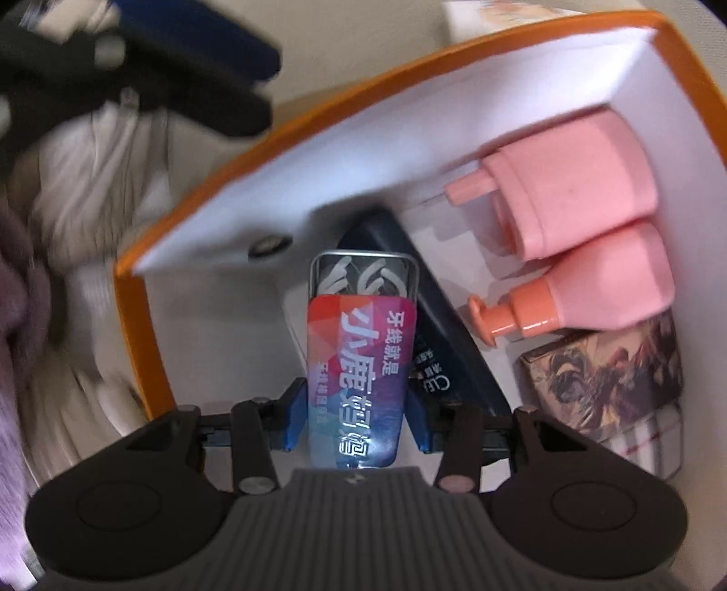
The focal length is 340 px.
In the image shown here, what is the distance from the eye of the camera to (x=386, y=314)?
116 millimetres

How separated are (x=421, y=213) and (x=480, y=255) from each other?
0.04 metres

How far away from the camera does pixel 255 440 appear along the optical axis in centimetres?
7.3

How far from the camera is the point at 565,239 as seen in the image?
120 millimetres

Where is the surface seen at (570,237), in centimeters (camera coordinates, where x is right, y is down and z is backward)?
(8.5, -3.0, -12.0)

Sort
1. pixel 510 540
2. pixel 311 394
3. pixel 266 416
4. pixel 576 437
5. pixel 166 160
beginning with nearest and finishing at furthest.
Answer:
1. pixel 510 540
2. pixel 576 437
3. pixel 266 416
4. pixel 311 394
5. pixel 166 160

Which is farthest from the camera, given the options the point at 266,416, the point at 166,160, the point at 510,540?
the point at 166,160

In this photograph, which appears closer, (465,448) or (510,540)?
(510,540)

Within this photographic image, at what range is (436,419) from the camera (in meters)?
0.10

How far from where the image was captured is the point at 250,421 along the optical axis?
0.08 meters

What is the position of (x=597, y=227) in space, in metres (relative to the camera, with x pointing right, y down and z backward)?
(0.096, -0.034, -0.114)

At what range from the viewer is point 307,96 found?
0.16 metres

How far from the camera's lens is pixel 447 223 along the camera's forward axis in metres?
0.15

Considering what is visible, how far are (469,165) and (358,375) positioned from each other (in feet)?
0.35

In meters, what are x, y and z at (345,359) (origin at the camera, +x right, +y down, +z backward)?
(-0.007, 0.018, -0.119)

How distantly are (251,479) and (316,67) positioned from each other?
0.659ft

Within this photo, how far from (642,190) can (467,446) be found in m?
0.12

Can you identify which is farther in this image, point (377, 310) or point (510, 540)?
point (377, 310)

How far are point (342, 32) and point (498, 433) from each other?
8.58 inches

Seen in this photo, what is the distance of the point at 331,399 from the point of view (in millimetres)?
122

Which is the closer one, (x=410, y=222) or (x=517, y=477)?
(x=517, y=477)

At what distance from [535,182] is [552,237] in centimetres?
2.3

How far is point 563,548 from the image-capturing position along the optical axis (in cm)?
3.5
